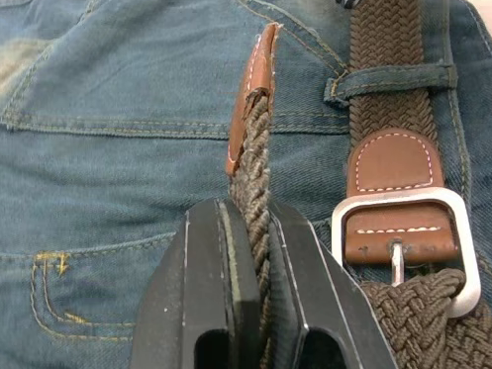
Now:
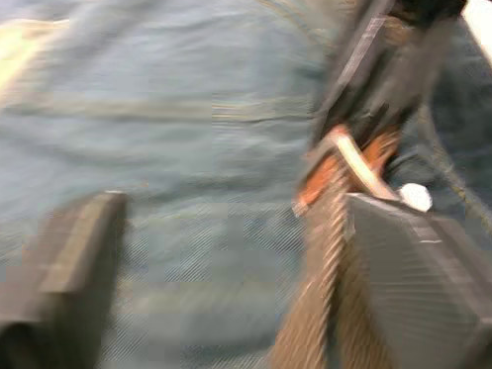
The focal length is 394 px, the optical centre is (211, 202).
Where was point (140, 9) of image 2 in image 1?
[131, 24]
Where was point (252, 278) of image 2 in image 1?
hidden
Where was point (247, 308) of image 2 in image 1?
hidden
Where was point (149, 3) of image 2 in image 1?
[142, 18]
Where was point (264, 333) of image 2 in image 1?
hidden
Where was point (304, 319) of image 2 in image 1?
moved
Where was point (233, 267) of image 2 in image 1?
hidden
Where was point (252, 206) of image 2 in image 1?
hidden
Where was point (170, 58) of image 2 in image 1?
[162, 73]
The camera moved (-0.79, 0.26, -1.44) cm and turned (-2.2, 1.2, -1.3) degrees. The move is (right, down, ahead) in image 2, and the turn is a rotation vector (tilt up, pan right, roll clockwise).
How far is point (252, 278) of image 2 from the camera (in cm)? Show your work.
Match in image 1: hidden, so can't triangulate
Depth ≈ 16.8 cm
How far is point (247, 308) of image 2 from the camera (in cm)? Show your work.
Match in image 1: hidden, so can't triangulate
Depth ≈ 16.1 cm
